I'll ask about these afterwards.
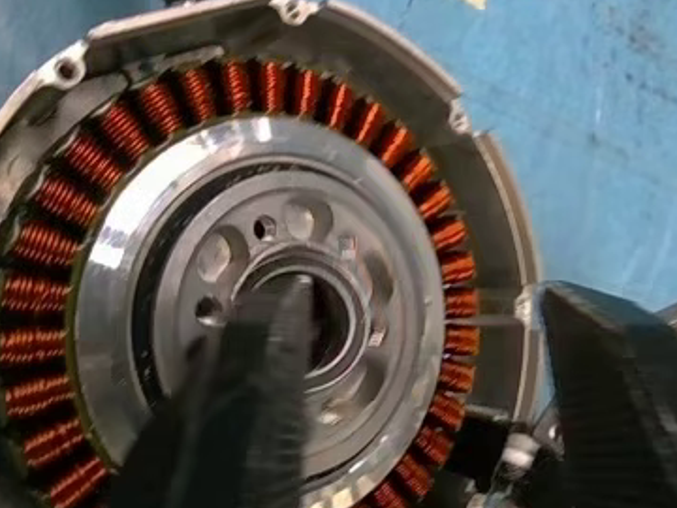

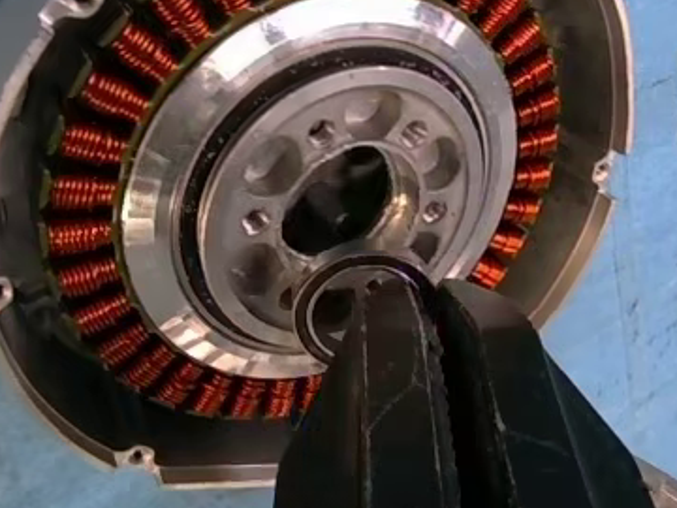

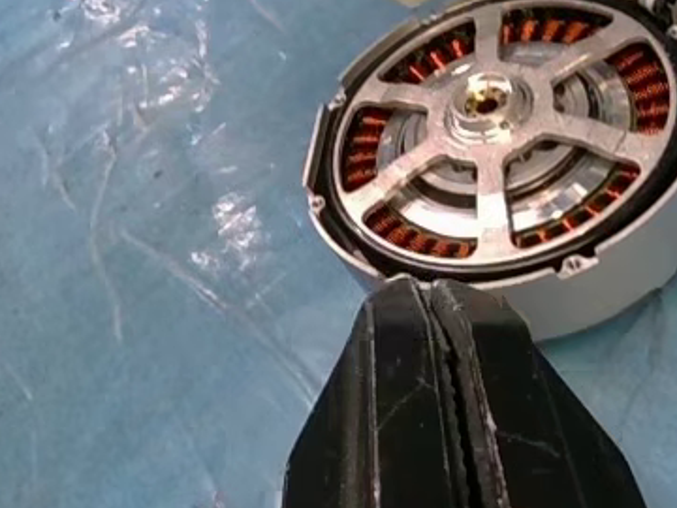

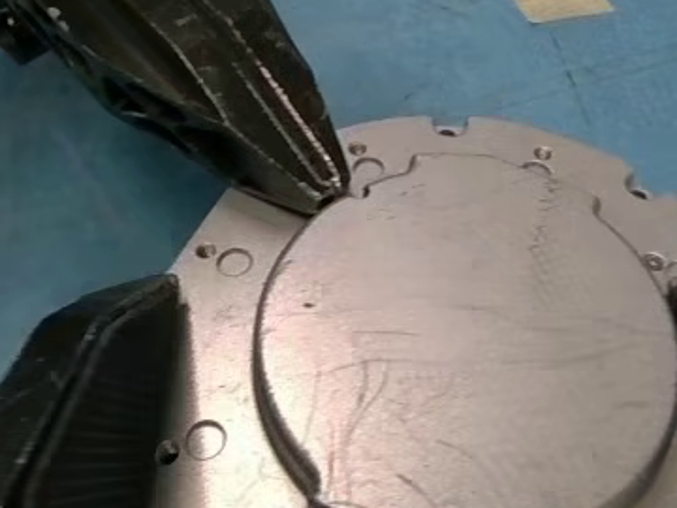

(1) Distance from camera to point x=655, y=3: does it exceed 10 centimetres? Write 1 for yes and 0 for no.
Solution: 1
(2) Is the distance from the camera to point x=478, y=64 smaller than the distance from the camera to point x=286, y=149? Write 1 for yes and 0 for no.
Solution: 0
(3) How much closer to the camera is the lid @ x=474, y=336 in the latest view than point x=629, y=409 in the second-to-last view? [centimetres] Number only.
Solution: 6.3
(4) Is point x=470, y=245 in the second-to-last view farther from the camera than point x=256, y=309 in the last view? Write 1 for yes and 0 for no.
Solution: 1
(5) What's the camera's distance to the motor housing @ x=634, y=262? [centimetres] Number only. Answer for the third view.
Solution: 14.6
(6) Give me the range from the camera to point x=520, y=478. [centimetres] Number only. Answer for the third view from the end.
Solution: 6.1
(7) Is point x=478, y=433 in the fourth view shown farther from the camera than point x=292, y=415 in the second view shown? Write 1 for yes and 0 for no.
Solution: 0
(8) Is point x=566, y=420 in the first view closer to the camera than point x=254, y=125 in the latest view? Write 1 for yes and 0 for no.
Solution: 1
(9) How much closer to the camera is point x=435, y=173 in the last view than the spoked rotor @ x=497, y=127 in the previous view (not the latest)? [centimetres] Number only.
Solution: 6.0
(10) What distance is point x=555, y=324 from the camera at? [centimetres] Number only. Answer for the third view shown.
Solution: 15.5
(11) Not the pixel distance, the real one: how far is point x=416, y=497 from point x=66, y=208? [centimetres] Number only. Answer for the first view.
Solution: 6.9
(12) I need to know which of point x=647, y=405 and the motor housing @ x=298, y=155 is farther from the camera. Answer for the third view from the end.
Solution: point x=647, y=405
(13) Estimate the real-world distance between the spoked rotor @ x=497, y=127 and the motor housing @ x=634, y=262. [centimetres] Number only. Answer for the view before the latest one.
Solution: 4.3
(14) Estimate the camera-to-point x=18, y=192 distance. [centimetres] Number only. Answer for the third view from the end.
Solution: 8.9
